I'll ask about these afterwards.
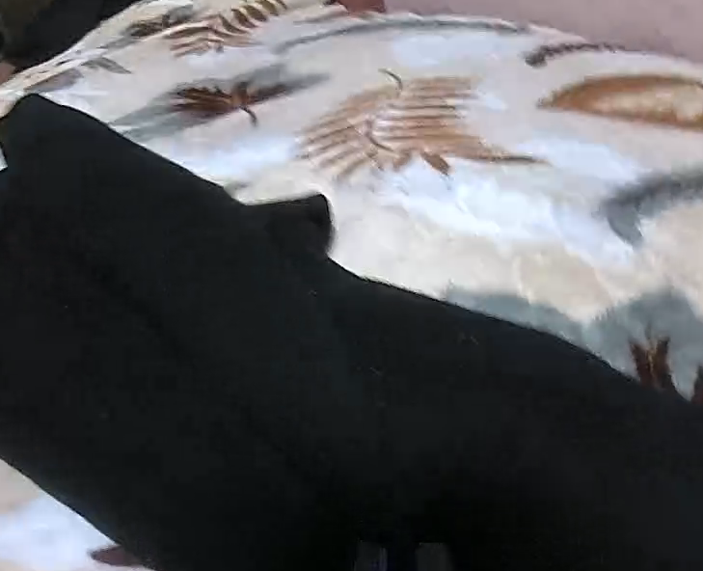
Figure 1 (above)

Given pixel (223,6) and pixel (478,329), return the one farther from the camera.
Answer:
pixel (223,6)
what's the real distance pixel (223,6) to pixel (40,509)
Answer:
65.8 centimetres
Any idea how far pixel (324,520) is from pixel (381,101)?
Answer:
31.5 centimetres
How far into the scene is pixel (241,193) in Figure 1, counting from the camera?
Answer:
32.5 centimetres
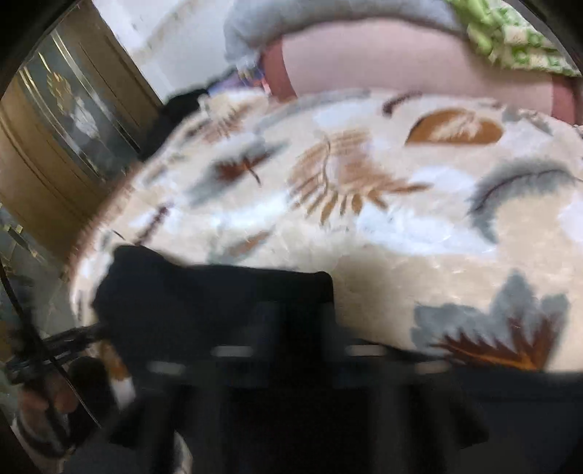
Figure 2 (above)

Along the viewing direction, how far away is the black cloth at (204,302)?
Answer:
16.2 centimetres
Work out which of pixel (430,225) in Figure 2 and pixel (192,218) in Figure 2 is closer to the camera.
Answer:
pixel (430,225) in Figure 2
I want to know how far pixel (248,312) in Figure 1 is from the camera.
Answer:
19.3 centimetres
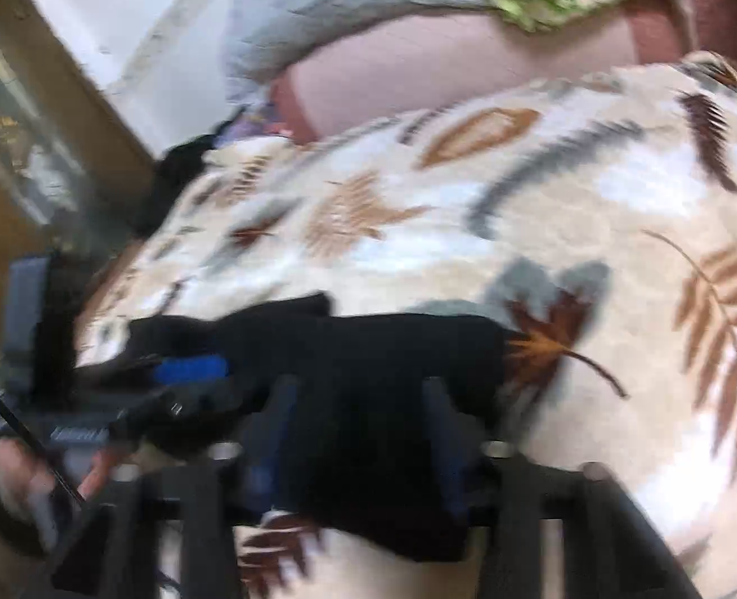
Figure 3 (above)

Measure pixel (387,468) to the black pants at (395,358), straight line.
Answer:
5.3 centimetres
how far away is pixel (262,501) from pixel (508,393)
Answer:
14.7 centimetres
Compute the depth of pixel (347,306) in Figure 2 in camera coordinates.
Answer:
15.1 centimetres
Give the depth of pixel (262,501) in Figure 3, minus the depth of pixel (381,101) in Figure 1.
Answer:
-32.6 centimetres
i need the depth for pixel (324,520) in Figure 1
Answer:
14.6 centimetres
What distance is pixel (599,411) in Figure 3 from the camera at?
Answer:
14.0 centimetres
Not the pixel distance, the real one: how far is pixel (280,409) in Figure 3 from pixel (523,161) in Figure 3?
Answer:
30.8 centimetres
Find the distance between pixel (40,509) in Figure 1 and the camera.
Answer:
18.0 centimetres
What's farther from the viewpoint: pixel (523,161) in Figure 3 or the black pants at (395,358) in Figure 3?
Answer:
pixel (523,161) in Figure 3
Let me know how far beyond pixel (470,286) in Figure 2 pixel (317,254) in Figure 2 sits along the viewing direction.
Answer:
5.9 centimetres
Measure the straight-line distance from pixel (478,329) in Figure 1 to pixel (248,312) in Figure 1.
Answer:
7.4 centimetres
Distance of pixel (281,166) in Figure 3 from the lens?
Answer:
60.0 centimetres
